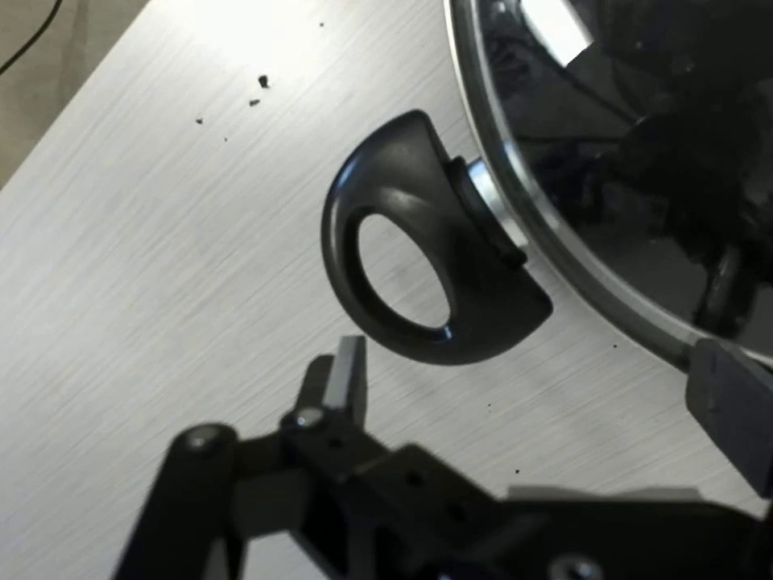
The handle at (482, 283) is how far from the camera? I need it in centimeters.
18.2
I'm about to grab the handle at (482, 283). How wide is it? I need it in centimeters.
5.6
